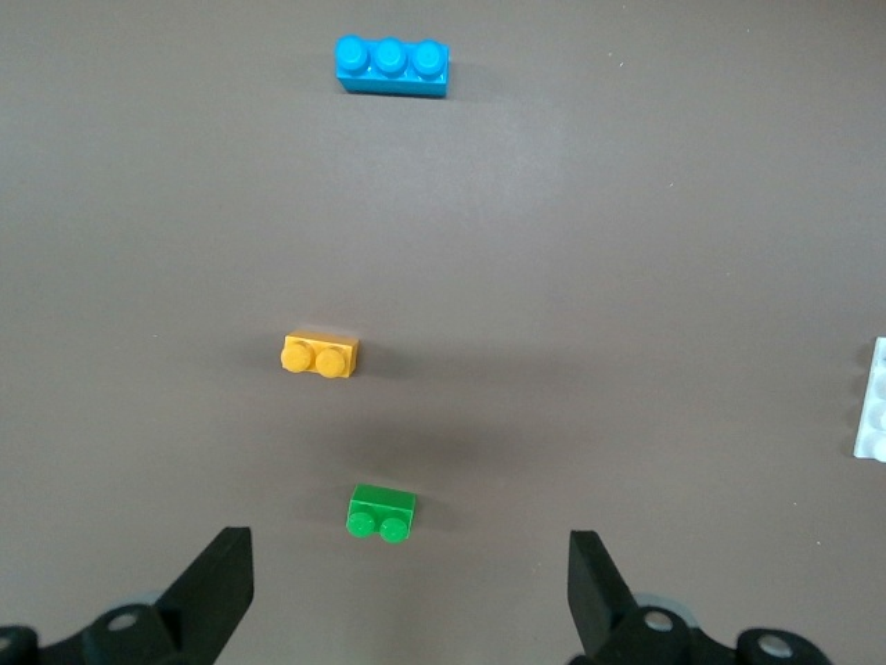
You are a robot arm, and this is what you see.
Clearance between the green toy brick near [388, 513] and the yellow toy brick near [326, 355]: 0.124 metres
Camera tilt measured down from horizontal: 80°
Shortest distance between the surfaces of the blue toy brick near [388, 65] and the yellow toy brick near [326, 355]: 0.219 metres
